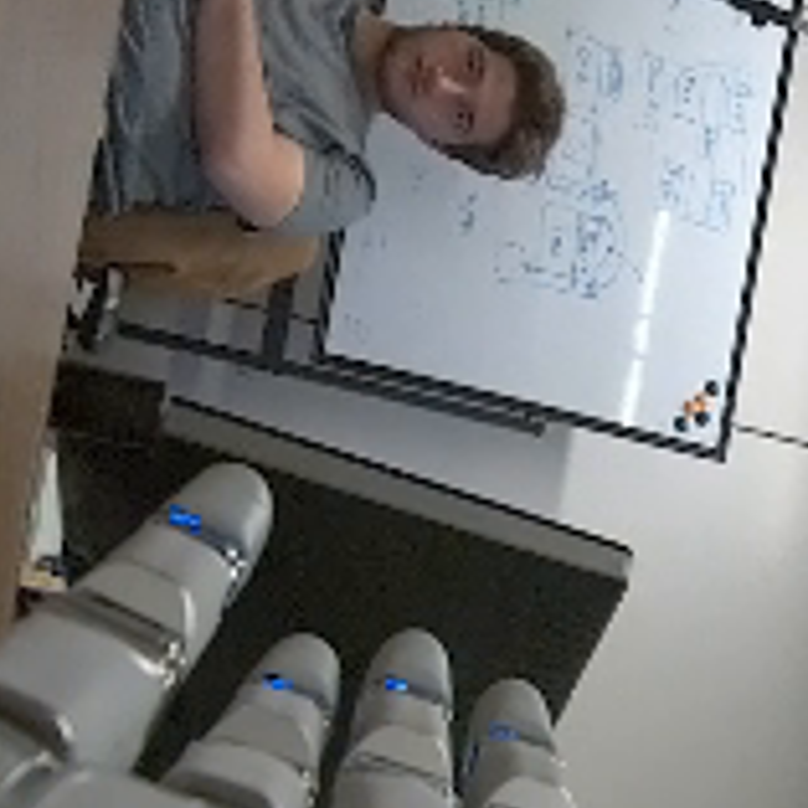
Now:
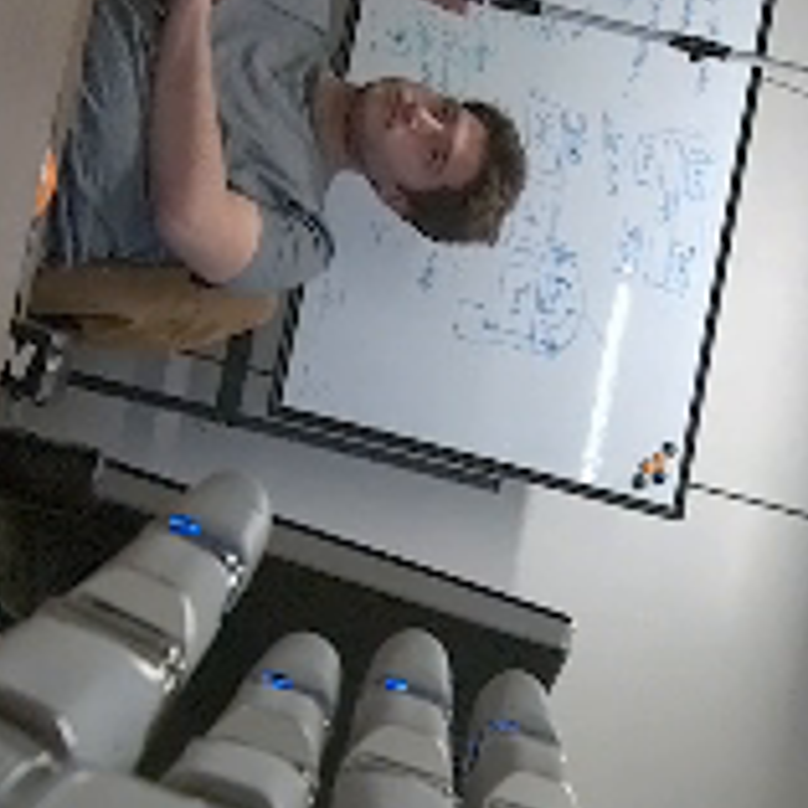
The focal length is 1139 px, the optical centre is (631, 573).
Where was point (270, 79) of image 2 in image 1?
[309, 18]
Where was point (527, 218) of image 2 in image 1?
[566, 156]
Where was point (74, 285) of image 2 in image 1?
[119, 233]
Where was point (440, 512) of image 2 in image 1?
[485, 453]
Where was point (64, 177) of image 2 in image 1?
[110, 124]
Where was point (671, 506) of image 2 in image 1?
[715, 448]
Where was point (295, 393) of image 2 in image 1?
[339, 340]
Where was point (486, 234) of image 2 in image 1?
[527, 170]
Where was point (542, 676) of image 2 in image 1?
[602, 607]
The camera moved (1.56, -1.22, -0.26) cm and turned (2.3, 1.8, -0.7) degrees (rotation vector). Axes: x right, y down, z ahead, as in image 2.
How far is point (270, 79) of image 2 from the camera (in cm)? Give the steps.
In image 1: (309, 18)
Lens distortion: small, but non-square pixels can throw off triangulation
Estimated depth ~ 157.2 cm
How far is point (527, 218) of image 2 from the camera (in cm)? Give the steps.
In image 1: (566, 156)
Lens distortion: small, but non-square pixels can throw off triangulation
Estimated depth ~ 216.2 cm
